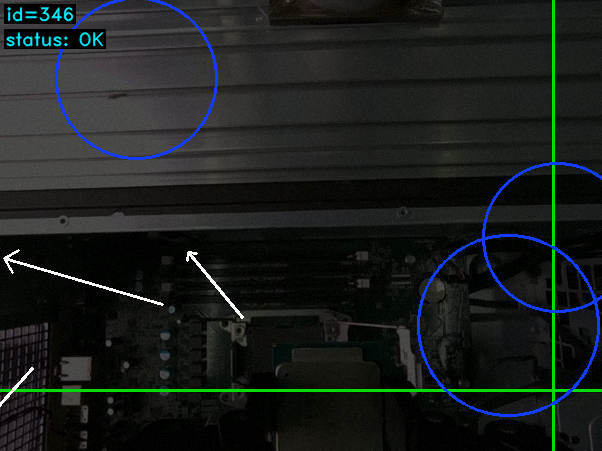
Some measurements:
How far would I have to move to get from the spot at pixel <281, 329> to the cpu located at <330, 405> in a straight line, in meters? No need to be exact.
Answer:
0.14 meters
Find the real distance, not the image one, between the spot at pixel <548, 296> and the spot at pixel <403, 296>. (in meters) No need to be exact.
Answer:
0.11 meters
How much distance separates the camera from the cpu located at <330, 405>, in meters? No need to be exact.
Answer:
0.15 meters
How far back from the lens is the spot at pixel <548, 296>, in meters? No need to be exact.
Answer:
0.29 meters
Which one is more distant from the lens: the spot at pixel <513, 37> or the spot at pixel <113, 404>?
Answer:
the spot at pixel <513, 37>
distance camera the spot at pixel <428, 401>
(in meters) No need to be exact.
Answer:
0.28 meters
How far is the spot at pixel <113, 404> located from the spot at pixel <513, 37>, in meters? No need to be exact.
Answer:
0.46 meters
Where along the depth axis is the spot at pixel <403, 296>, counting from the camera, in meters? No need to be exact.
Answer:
0.29 meters
